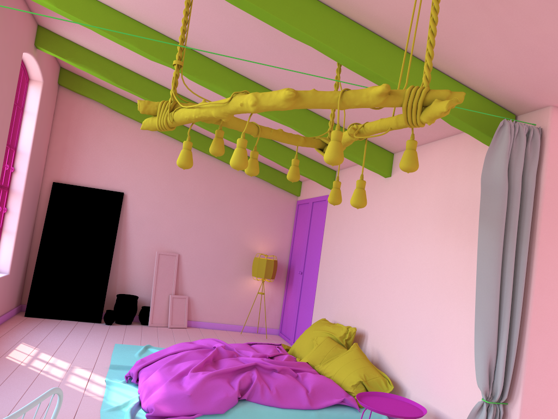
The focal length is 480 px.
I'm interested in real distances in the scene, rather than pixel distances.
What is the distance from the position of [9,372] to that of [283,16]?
4.35 meters

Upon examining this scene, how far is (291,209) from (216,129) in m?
2.75

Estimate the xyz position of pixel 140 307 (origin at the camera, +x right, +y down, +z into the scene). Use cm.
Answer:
(-243, 162, 850)

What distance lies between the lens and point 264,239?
911 centimetres

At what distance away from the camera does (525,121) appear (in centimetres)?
375

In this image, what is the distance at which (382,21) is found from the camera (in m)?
3.35

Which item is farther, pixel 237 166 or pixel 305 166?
pixel 305 166

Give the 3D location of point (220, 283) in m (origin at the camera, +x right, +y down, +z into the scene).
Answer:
(-1.07, 1.26, 8.87)

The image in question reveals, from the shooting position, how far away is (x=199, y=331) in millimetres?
8422

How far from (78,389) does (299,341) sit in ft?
8.67

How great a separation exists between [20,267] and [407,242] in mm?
5976

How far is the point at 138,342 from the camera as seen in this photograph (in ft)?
22.9

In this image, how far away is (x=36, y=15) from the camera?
6127mm

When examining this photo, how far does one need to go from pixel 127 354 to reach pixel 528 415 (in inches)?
185

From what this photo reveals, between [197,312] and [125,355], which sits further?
[197,312]

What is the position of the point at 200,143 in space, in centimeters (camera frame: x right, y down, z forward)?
(-142, -128, 871)

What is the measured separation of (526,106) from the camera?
3658mm

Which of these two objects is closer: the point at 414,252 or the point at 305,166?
the point at 414,252

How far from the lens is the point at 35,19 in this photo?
20.7 ft

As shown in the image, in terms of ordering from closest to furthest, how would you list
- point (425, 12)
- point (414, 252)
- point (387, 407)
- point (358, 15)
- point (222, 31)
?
1. point (425, 12)
2. point (358, 15)
3. point (387, 407)
4. point (222, 31)
5. point (414, 252)

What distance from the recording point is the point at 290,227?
30.4 ft

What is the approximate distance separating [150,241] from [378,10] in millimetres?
6348

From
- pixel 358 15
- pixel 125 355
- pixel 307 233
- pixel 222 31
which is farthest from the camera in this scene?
pixel 307 233
